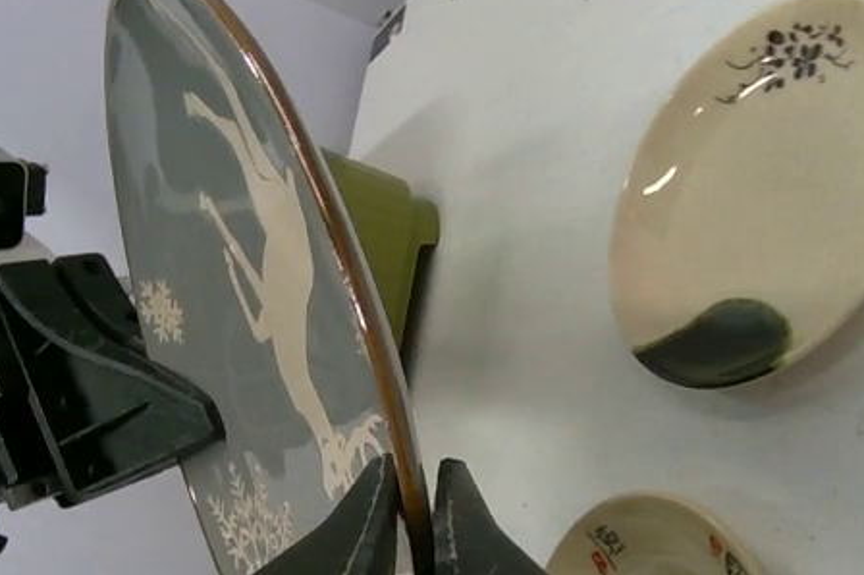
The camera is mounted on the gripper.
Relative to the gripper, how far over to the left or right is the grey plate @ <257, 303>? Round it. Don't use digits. Left by two inches
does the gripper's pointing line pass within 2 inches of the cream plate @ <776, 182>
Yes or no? No
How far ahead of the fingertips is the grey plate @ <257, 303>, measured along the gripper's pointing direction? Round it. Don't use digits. Three inches
